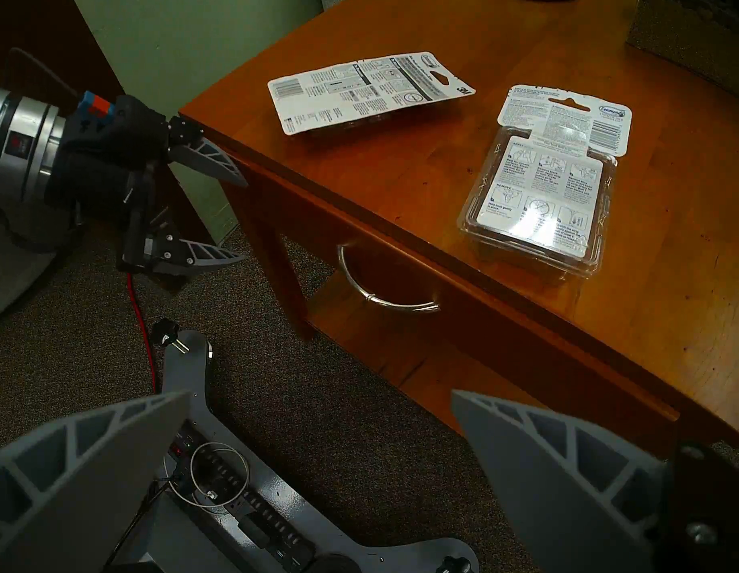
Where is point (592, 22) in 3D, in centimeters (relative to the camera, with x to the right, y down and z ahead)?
(28.3, -32.7, 44.7)

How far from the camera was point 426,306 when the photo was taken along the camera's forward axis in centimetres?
34.4

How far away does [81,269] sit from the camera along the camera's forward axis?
3.436 ft

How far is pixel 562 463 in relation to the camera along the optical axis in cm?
6.5

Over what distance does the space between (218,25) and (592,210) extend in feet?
2.688

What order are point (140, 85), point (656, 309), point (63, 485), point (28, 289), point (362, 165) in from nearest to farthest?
point (63, 485)
point (656, 309)
point (362, 165)
point (140, 85)
point (28, 289)

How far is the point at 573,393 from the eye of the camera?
30.0 centimetres

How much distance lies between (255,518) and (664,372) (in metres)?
0.604

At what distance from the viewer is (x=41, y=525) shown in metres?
0.050

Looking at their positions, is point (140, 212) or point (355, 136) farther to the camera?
point (355, 136)

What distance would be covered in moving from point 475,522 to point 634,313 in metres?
0.627

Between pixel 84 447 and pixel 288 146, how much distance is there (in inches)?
12.68

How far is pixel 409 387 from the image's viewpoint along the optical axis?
0.736 metres

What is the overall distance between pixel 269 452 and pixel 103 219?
2.138ft

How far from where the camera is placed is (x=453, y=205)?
0.991ft

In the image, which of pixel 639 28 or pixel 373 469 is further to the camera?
pixel 373 469

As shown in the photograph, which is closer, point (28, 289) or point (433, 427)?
point (433, 427)

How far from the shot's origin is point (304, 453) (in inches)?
30.76

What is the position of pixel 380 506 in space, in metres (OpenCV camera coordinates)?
(0.027, 0.423, 0.729)

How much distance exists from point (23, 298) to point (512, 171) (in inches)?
54.10

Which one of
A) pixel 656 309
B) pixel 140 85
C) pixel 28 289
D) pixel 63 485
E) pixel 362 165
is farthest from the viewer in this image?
pixel 28 289

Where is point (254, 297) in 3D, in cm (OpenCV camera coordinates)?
(-29.0, 2.8, 97.4)

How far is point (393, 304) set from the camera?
1.198ft
